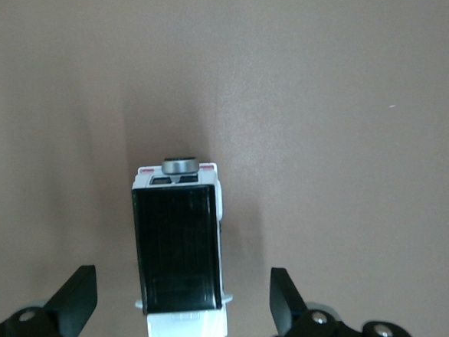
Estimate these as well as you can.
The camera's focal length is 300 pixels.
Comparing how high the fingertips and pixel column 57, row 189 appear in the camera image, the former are lower.
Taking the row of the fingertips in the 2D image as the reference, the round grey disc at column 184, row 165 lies above it.
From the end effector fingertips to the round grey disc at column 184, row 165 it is 2.4 inches.
